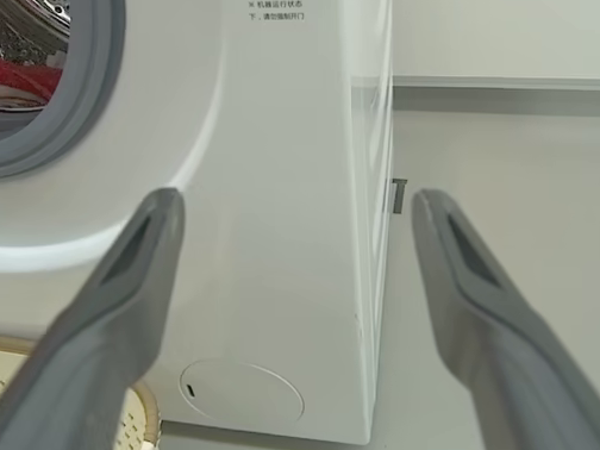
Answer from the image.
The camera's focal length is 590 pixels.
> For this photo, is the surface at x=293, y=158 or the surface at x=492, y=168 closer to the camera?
The surface at x=293, y=158
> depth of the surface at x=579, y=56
About 34.0 inches
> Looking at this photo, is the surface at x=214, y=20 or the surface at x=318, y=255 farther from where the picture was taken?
The surface at x=318, y=255
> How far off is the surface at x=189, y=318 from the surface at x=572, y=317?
About 17.0 inches
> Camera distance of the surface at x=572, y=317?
About 25.6 inches
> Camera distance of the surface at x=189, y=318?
About 17.7 inches
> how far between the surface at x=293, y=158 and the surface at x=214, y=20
About 3.5 inches
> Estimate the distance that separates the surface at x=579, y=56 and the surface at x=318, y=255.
About 26.7 inches
